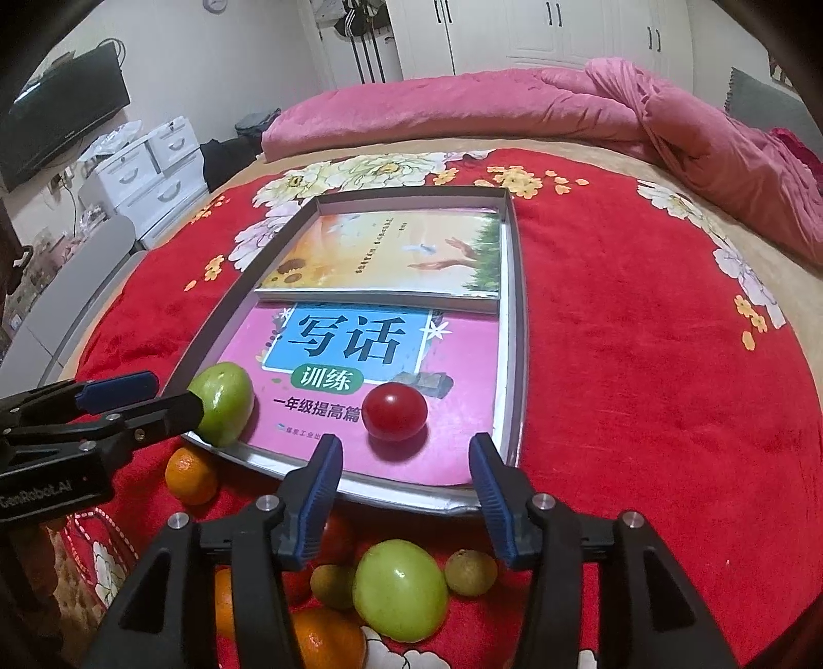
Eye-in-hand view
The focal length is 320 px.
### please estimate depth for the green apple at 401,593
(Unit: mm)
101

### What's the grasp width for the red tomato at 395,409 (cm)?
3.2

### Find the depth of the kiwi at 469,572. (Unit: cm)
11.2

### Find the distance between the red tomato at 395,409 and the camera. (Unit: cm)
14.8

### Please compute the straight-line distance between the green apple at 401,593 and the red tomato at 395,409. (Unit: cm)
8.4

